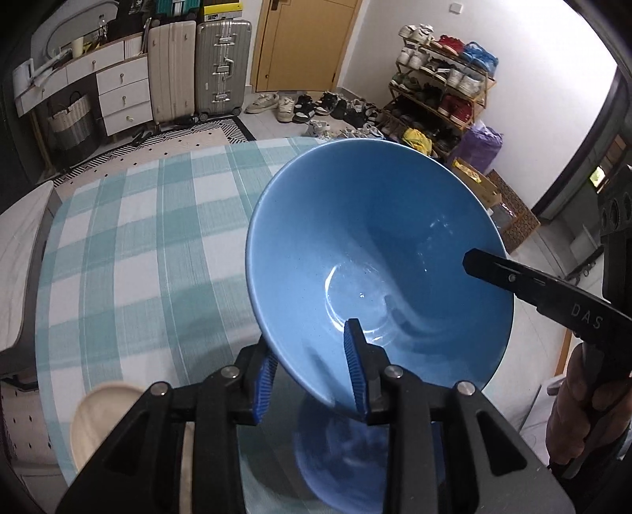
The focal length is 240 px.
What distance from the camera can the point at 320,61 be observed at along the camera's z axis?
68.38 inches

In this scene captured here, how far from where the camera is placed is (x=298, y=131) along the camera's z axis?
56.56 inches

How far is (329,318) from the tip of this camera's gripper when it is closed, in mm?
25

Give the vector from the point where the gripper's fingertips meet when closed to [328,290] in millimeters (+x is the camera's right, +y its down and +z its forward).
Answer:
(10, -16, 33)

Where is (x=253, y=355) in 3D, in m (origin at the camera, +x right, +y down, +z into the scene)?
(-0.023, 0.036, 0.086)

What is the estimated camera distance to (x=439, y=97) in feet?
3.827

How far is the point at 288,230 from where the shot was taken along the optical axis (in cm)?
13.0

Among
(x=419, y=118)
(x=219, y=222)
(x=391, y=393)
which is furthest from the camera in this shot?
(x=419, y=118)

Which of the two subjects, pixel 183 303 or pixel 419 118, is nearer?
pixel 183 303

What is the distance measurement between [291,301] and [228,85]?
169.0cm

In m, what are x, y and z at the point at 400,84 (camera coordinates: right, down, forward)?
(0.603, -1.243, 1.273)

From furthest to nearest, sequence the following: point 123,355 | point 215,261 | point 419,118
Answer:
point 419,118 > point 215,261 > point 123,355

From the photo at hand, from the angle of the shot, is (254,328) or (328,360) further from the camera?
(254,328)

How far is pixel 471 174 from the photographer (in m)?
1.062

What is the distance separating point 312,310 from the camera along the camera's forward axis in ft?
0.460

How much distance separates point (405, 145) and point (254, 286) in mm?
1220

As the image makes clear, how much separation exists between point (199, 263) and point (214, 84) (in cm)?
149.9

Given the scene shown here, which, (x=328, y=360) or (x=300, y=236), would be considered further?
(x=300, y=236)

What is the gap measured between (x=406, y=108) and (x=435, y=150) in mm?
426

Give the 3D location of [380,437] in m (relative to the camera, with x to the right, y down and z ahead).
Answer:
(0.079, 0.208, 0.226)

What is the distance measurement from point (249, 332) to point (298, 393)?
9.2cm

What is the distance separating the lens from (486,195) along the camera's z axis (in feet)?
3.408

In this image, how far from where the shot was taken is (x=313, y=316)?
13.9 cm

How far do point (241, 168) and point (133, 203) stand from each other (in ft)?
0.721

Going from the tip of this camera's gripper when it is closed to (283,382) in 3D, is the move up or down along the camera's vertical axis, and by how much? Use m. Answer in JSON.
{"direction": "down", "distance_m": 0.100}

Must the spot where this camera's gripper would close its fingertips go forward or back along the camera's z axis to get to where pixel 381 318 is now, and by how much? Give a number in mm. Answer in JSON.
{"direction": "forward", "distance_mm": 40}

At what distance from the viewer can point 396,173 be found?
157mm
